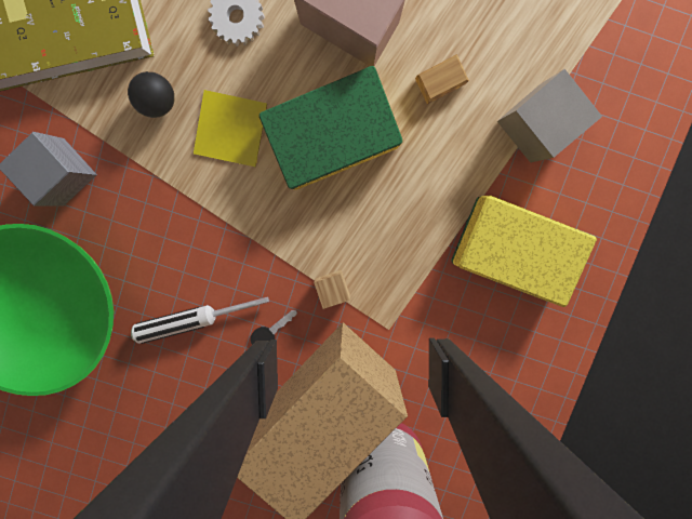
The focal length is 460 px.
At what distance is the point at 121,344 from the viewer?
0.39 metres

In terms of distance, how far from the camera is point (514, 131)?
1.138 ft

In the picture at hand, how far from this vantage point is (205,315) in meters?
0.37

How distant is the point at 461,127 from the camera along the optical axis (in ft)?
1.19

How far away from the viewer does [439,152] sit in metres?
0.36

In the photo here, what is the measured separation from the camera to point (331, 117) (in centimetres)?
33.2

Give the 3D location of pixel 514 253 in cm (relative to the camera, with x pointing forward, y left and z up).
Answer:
(34.3, -12.5, 0.4)

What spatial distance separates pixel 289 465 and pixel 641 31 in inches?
16.14

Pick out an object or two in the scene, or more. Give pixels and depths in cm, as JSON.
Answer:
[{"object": "tile", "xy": [229, 128], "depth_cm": 36.1}, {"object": "box", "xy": [322, 425], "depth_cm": 30.2}, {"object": "key", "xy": [273, 330], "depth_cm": 38.1}, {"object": "sponge", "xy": [331, 129], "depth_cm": 33.3}, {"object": "block", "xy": [332, 289], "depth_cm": 35.6}, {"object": "screwdriver", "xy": [183, 321], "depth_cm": 36.7}]

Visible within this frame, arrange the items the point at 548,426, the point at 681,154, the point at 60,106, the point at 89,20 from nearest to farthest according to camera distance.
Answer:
the point at 89,20 < the point at 60,106 < the point at 548,426 < the point at 681,154

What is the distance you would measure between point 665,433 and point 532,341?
0.98 m

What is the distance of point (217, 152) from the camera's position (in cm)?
36.4

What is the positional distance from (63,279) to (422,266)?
0.960 ft

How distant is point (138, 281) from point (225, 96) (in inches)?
6.51

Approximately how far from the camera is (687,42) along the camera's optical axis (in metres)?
0.35

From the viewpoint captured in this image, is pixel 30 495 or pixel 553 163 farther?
pixel 30 495

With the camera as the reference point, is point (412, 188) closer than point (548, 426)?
Yes

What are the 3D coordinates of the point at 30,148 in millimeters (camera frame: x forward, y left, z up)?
(331, 226, 79)
